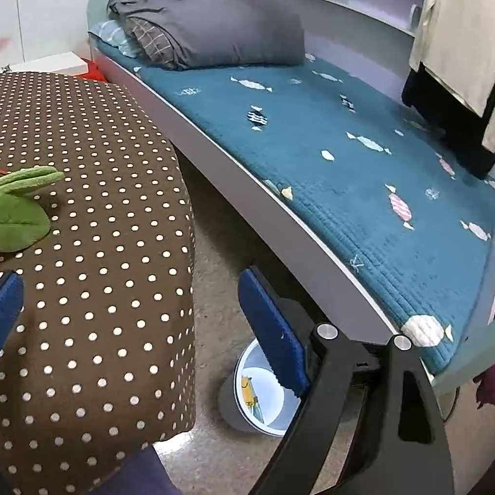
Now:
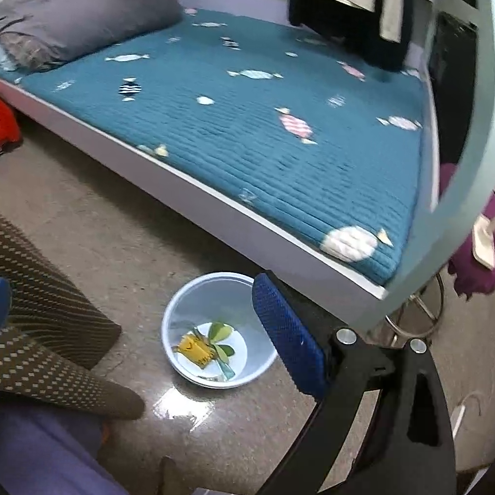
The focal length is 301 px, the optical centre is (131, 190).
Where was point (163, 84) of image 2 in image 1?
[289, 124]
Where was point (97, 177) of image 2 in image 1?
hidden
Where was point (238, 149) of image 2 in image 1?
[353, 214]
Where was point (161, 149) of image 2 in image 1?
[287, 191]
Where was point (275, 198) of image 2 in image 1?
[378, 272]
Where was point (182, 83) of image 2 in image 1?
[305, 129]
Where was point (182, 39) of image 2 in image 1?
[303, 83]
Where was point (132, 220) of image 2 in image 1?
[212, 245]
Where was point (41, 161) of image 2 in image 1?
hidden
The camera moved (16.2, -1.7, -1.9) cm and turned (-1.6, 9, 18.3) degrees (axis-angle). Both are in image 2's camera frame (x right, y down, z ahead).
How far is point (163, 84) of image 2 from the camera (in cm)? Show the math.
Match in image 1: (289, 124)
Lens distortion: too large to triangulate
Depth by eye ~ 88.3 cm
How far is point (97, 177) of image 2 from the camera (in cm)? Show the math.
Match in image 1: hidden, so can't triangulate
Depth by eye ~ 126.8 cm
